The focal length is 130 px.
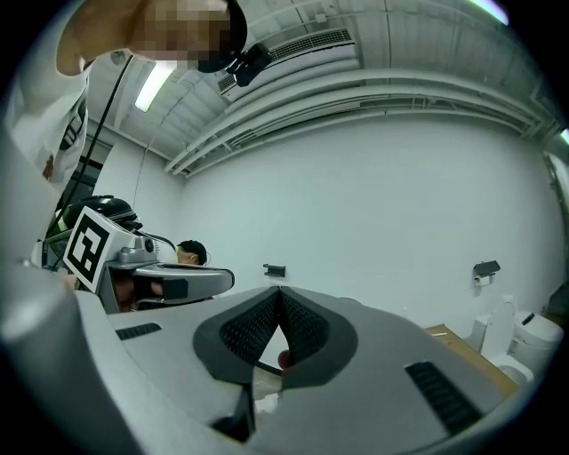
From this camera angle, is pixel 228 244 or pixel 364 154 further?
pixel 228 244

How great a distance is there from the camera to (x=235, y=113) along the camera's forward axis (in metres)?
1.095

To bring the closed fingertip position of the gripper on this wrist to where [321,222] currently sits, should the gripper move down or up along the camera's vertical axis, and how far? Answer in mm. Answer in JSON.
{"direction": "up", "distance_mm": 64}

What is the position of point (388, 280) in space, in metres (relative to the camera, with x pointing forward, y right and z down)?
(0.743, 0.728, 0.389)

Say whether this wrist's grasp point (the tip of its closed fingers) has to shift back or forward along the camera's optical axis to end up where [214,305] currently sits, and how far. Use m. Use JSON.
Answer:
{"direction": "back", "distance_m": 0.039}

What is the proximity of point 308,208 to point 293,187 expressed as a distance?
253 mm

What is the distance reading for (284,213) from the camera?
1.201 m

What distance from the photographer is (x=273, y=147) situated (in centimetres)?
145.5

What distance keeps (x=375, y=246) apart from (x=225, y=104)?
218.2 cm

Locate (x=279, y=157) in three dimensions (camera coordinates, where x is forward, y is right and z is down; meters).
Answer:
(1.375, -0.027, -0.723)

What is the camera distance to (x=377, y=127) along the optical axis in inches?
38.29

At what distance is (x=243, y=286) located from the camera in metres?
1.223

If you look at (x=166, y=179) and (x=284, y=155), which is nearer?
(x=284, y=155)

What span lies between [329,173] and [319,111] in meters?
0.719

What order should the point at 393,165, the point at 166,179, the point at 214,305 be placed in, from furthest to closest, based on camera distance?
1. the point at 166,179
2. the point at 393,165
3. the point at 214,305

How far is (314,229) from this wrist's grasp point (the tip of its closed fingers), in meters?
0.985

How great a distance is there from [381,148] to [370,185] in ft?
1.307

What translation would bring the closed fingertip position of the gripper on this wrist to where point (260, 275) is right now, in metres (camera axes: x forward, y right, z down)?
(1.065, -0.194, 0.422)

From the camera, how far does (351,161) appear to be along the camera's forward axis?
1.033m

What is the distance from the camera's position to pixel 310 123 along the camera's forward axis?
1.217 metres

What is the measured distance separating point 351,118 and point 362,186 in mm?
731

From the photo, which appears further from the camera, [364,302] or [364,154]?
[364,154]

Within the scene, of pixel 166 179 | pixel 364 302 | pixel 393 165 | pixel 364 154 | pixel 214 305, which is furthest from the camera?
pixel 166 179

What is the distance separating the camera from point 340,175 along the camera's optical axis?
105.5 cm

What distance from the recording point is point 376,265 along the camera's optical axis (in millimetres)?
803

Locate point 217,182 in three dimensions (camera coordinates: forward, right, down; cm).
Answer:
(176.9, -92.5, -59.2)

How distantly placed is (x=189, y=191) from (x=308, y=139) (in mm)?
2162
